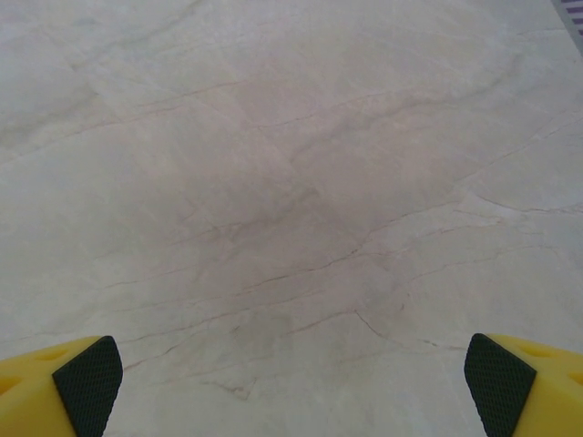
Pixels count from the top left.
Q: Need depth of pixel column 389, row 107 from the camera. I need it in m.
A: 0.213
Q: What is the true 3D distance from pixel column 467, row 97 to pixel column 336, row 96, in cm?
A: 8.2
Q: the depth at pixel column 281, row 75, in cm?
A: 21.5
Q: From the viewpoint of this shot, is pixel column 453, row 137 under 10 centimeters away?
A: no
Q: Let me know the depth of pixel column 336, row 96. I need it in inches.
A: 8.4
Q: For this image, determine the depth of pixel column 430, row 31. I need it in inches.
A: 9.3
